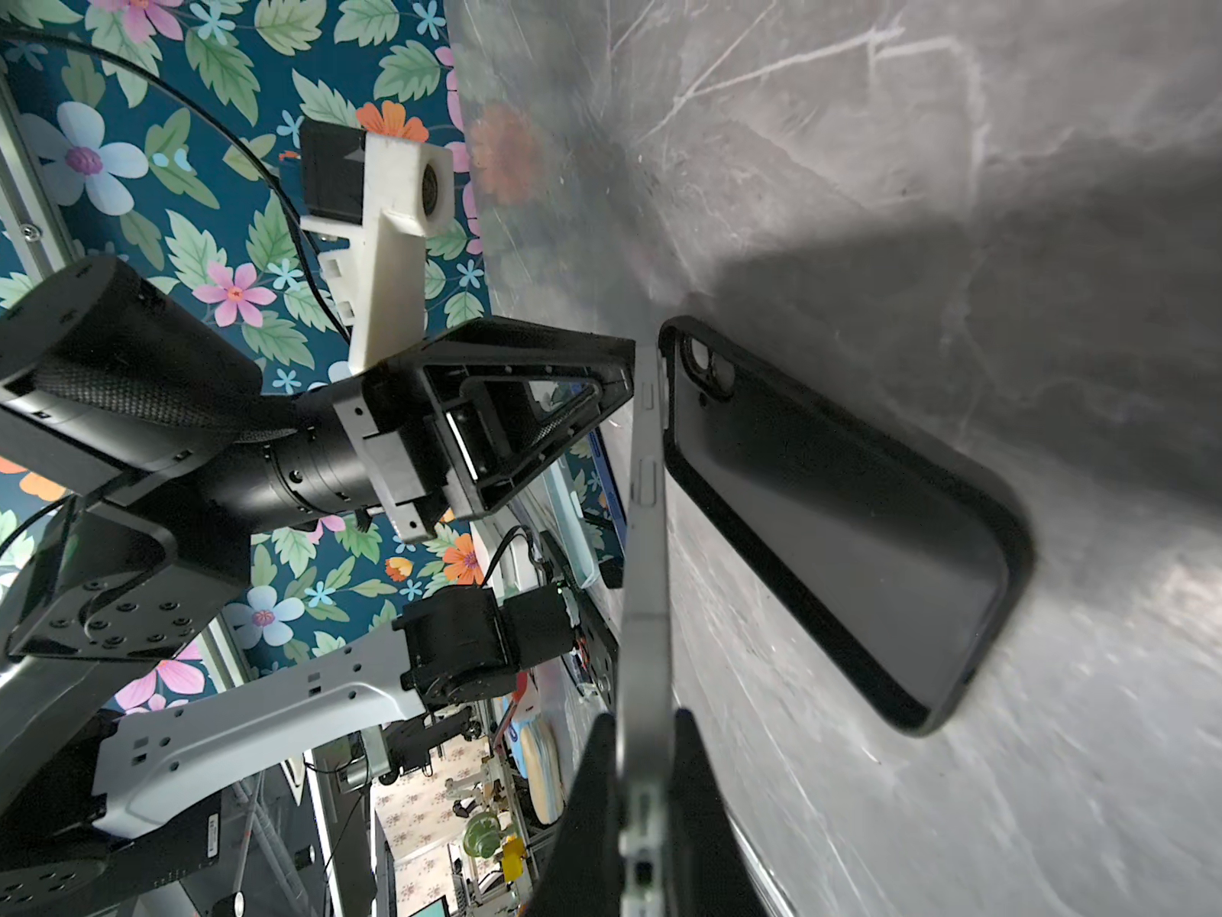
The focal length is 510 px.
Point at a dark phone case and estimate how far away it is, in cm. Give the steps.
Pixel: (877, 542)
Edge pixels: (690, 317), (984, 651)
Apparent size = sqrt((984 - 690)^2 + (651 - 317)^2) = 445 px
Actual size ≈ 14.2 cm
Depth = focal length * actual size / apparent size = 510 * 14.2 / 445 = 16.3 cm
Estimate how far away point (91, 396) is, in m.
0.170
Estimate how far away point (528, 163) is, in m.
0.370
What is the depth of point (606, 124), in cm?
24.8
